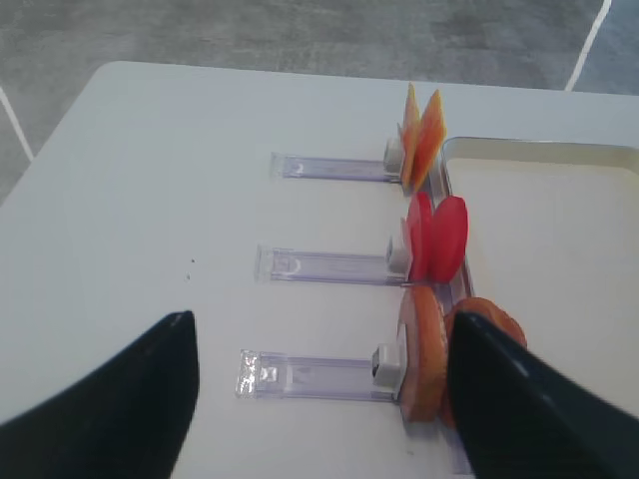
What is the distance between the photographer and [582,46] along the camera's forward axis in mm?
2660

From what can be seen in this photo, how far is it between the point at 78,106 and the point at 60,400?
25.94 inches

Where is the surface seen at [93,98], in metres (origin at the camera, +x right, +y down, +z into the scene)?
(-0.306, -0.162, 0.663)

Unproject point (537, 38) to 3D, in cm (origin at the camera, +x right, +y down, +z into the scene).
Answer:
(119.1, -99.1, 271.3)

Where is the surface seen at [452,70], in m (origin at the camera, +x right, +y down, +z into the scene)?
(0.662, -0.744, 2.469)

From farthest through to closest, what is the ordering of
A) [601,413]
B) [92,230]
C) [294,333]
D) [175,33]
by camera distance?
[175,33] → [92,230] → [294,333] → [601,413]

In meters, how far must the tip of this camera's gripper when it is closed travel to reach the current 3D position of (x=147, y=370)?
0.05

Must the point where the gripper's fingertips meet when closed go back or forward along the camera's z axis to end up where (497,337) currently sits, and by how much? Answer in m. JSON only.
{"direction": "back", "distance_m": 0.020}

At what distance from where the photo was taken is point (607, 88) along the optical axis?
7.793 feet

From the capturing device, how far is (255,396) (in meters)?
0.39

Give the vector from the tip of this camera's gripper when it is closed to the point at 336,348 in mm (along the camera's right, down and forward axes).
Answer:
(13, 83, 297)

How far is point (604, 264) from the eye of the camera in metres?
0.50

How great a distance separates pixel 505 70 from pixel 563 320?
7.557 ft

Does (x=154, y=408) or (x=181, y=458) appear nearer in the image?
(x=154, y=408)

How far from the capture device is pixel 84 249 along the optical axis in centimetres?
48.0

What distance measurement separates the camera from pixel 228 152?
59.4 centimetres

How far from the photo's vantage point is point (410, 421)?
34.4 centimetres

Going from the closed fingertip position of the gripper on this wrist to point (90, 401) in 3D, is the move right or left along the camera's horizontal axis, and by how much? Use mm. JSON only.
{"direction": "left", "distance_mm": 37}

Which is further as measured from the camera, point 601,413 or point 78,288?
point 78,288

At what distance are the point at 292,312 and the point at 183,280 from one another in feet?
0.35

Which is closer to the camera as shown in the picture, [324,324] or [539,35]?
[324,324]

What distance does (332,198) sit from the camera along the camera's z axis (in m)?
0.55

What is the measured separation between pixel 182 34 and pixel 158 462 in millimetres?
2850

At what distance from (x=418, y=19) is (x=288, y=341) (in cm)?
278.6

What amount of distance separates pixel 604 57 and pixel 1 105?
294.7 cm

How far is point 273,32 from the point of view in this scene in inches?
106.04

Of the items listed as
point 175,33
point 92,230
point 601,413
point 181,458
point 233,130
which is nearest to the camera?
point 601,413
